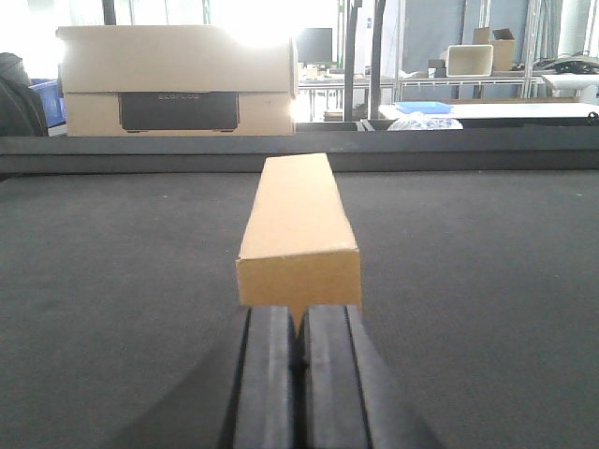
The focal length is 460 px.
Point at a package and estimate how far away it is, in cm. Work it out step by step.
Pixel: (299, 235)
Edges: (240, 247), (354, 235)
Size in the image = √((354 − 240)² + (247 − 235)²) = 115 px
Real size ≈ 5.1 cm
Distance from the camera = focal length × real size / size in the image = 460 × 5.1 / 115 = 20.4 cm
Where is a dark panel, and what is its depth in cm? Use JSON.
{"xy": [179, 111], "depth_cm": 95.2}
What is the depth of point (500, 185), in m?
0.831
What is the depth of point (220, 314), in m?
0.441
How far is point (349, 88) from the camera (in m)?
1.975
